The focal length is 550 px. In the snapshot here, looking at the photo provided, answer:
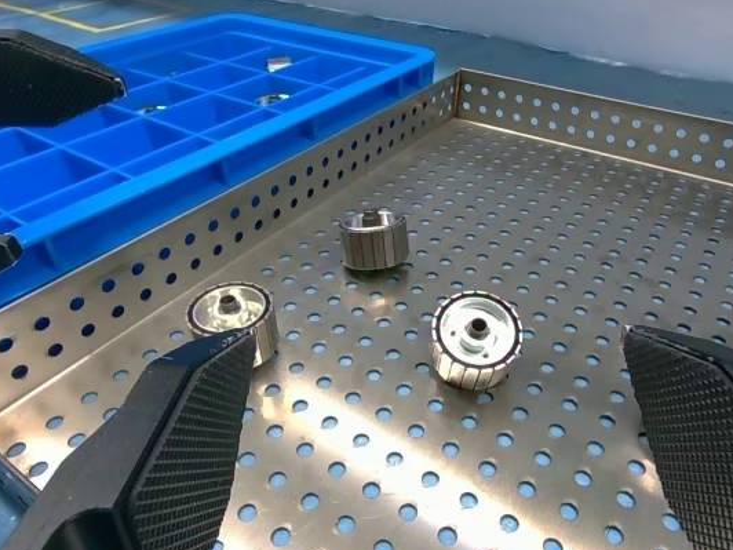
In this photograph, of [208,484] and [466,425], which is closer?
[208,484]

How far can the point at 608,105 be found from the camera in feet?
1.377

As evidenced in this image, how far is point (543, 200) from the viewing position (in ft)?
1.238

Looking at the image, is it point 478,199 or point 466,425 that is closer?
point 466,425

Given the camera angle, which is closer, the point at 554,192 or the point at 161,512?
the point at 161,512

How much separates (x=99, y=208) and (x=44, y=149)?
0.530 feet

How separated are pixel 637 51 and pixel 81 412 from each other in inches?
28.15

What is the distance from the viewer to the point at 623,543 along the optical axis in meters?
0.185

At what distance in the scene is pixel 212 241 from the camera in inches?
11.92

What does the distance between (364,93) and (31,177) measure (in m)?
0.222

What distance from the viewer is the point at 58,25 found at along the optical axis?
0.834 metres

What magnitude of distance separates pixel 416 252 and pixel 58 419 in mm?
200

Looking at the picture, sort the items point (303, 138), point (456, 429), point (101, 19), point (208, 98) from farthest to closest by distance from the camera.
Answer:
point (101, 19) > point (208, 98) > point (303, 138) > point (456, 429)

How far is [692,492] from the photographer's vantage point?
80 millimetres

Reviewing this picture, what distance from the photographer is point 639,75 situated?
643 mm

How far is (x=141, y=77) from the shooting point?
0.497 metres

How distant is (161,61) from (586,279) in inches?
17.14

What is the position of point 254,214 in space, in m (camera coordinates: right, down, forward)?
(-0.065, -0.035, 0.323)

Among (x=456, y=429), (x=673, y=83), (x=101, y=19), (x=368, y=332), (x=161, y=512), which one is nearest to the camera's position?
(x=161, y=512)

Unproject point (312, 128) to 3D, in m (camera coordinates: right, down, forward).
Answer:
(-0.035, -0.095, 0.360)

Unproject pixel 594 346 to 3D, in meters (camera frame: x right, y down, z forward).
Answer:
(0.110, 0.035, 0.264)

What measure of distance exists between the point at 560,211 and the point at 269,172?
7.52 inches

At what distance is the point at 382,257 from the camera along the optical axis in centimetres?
30.0
